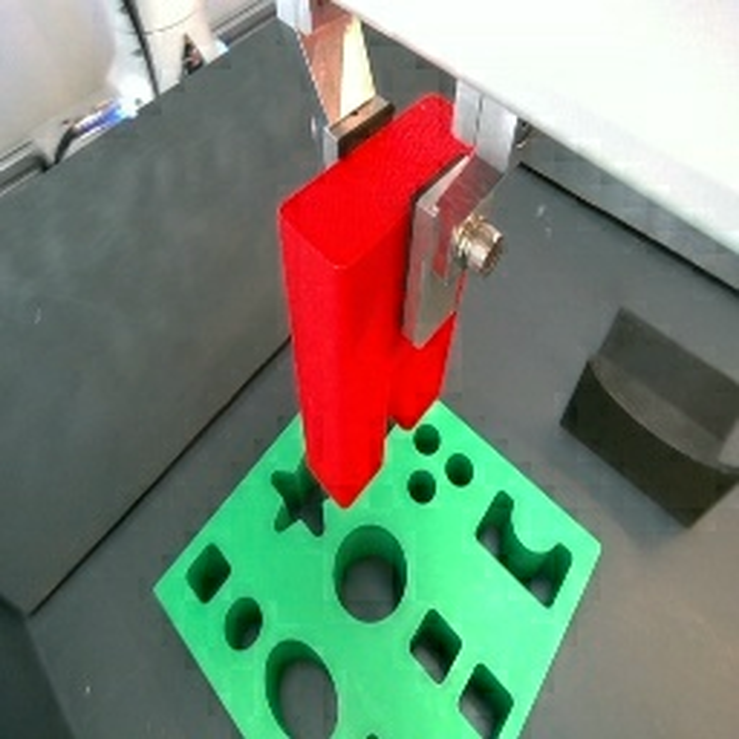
what's the gap in depth from the surface at x=561, y=116 to the surface at x=189, y=163
Give it in m. Roughly is fine. 0.56 m
distance the surface at x=171, y=232 and the surface at x=373, y=261
Give it in m. Roughly is fine. 0.52 m
Check which of the surface at x=373, y=261 and the surface at x=171, y=232 is farther from the camera. The surface at x=171, y=232
How far would I have to move to get from the surface at x=327, y=157 to the surface at x=373, y=471 in a straight line, in m? Roughly is fine. 0.10 m
Next: depth of the surface at x=140, y=460 minus depth of the surface at x=373, y=471. Give it in m. Roughly is fine. 0.23 m
Give the depth of the surface at x=327, y=157 relative to the camera. Give it in m. Roughly is fine. 0.14 m
how far away is the surface at x=561, y=116 from the surface at x=140, y=460
Give it in m. Roughly is fine. 0.44 m
